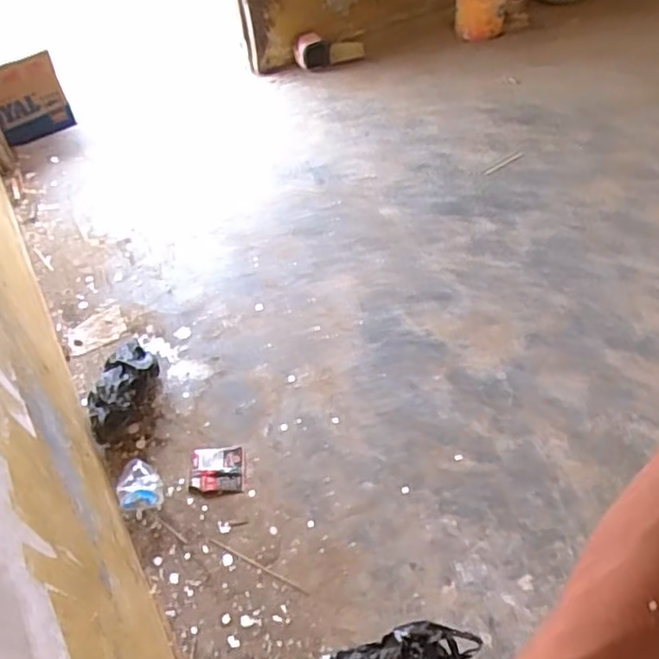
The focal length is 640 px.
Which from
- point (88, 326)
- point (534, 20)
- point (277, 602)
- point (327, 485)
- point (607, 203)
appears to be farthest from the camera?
point (534, 20)

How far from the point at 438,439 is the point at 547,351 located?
0.304 m

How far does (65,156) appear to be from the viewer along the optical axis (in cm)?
171.1

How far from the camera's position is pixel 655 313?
4.370 feet

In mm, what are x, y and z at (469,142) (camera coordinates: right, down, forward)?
(360, -485, 1676)

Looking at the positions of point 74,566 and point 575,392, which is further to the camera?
point 575,392

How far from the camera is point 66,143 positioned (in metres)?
1.723

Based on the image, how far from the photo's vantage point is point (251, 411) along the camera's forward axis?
48.09 inches

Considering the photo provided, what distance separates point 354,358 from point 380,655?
1.807 ft

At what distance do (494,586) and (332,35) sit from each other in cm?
163.8

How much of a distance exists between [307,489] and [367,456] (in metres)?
0.123

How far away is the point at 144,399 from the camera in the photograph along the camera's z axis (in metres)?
1.233

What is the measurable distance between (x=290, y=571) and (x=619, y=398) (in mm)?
668

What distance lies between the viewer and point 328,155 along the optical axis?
1676 mm

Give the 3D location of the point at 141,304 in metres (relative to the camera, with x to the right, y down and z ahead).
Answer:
(-0.412, -0.054, 1.380)

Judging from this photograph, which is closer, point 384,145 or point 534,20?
point 384,145

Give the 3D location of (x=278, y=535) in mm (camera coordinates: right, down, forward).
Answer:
(-86, 346, 1079)

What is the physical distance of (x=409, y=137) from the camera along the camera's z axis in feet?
5.621

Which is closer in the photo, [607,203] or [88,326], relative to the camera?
[88,326]

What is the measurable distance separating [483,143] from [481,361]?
0.689 metres

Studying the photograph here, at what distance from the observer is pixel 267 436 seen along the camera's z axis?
118.6cm

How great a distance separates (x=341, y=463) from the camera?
115.0 centimetres

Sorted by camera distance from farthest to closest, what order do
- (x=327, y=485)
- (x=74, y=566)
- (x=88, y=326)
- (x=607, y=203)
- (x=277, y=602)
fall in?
(x=607, y=203)
(x=88, y=326)
(x=327, y=485)
(x=277, y=602)
(x=74, y=566)
